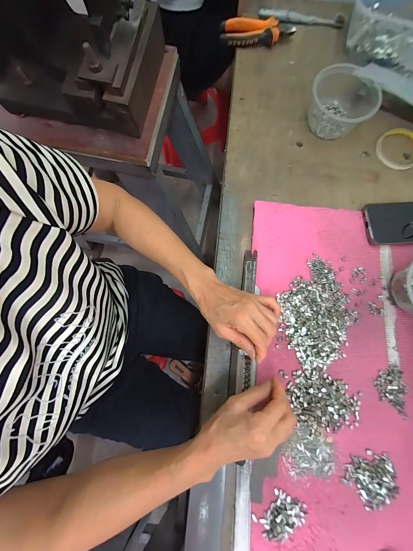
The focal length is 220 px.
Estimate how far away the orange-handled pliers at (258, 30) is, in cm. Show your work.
Edges: (221, 31), (295, 31)
True size parallel to the image plane ≈ 15.3 cm
Size in the image = 295 - 221 = 74 px
Depth = focal length * true size / size in the image = 220 * 15.3 / 74 = 45.5 cm
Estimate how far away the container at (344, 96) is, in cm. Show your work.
Edges: (338, 63), (338, 138)
True size parallel to the image plane ≈ 13.8 cm
Size in the image = 138 - 63 = 75 px
Depth = focal length * true size / size in the image = 220 * 13.8 / 75 = 40.5 cm
